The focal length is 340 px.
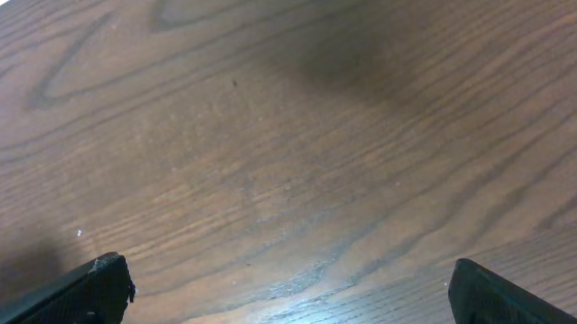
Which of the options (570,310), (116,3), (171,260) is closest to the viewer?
(570,310)

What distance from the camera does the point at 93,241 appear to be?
0.910 feet

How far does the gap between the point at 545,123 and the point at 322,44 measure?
6.25 inches

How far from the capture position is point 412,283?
8.96 inches

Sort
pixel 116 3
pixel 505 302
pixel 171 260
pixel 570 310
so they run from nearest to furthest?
pixel 505 302
pixel 570 310
pixel 171 260
pixel 116 3

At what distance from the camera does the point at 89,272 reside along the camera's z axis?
0.081m

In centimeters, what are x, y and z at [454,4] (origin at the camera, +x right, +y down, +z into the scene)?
(11.7, -11.0, 23.4)

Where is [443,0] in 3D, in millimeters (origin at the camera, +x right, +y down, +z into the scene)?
(109, -114, 236)

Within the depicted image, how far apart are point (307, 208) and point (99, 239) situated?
0.177m

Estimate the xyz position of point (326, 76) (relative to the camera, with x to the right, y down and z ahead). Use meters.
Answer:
(0.028, -0.063, 0.249)

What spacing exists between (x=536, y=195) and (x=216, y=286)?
9.08 inches

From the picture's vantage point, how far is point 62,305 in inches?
2.74

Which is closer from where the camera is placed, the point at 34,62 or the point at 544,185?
the point at 544,185

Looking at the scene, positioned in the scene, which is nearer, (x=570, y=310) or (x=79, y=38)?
(x=570, y=310)

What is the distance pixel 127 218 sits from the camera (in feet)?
0.894

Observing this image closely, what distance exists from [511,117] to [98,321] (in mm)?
251

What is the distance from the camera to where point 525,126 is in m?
0.220

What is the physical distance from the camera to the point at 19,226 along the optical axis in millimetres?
293

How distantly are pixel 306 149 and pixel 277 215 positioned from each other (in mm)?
53

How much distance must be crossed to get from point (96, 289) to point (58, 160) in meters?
0.263

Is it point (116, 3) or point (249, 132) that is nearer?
point (249, 132)

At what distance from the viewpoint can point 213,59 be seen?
26.7cm

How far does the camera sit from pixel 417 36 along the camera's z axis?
238mm
